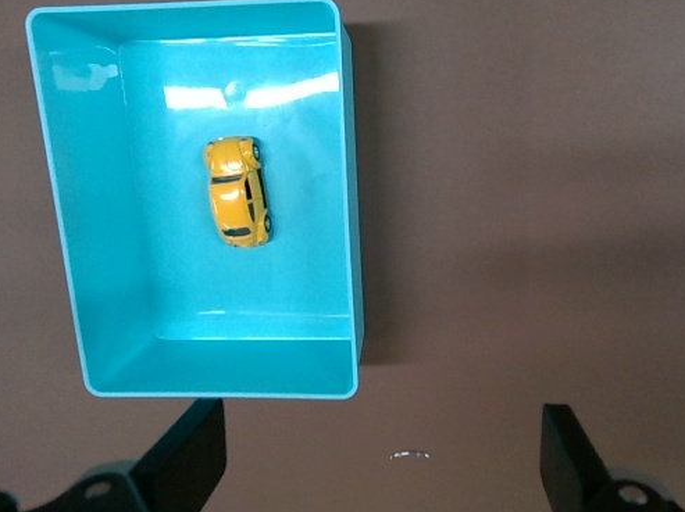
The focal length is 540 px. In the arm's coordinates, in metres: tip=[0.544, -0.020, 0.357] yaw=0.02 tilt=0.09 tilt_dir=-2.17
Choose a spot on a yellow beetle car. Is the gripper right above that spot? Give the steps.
Yellow beetle car: pixel (239, 207)
Spot straight below the gripper: (428, 233)
Offset right in the image: about -0.170 m
Offset up in the image: about 0.032 m
Image right, in the arm's axes = (cos(yaw), sin(yaw)) = (cos(0.02), sin(0.02)) = (1.000, 0.020)
Image up, in the arm's axes = (-sin(yaw), cos(yaw)) = (-0.020, 1.000)
Move = offset right * image right + offset up * image up = -0.170 * (1.000, 0.020) + 0.032 * (-0.020, 1.000) = (-0.171, 0.029) m
Goal = tip + move = (0.544, -0.020) + (-0.171, 0.029) = (0.373, 0.009) m
Length of the move = sqrt((-0.171)^2 + 0.029^2) = 0.173 m
Lined up (within 0.02 m)? 0.173 >= 0.02, so no
